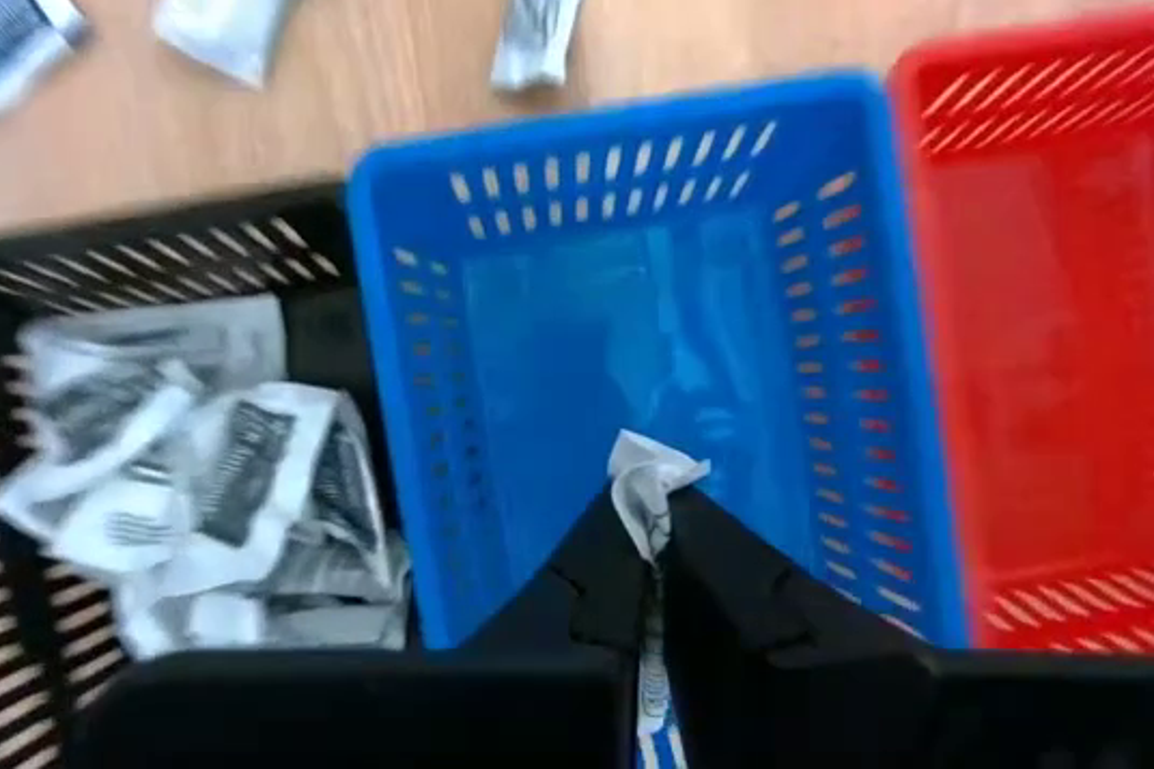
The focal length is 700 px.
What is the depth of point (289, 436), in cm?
16.9
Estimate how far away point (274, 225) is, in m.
0.152
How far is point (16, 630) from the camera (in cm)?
16.4
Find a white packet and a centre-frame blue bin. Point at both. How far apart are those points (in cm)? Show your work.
White packet: pixel (552, 33), depth ≈ 18.6 cm
Centre-frame blue bin: pixel (638, 270), depth ≈ 19.5 cm
Gap in the image plane ≈ 6.7 cm
Depth gap = 19.5 - 18.6 = 0.9 cm
Total distance = √(gap in the image plane² + depth gap²) = √(6.7² + 0.9²) = 6.8 cm
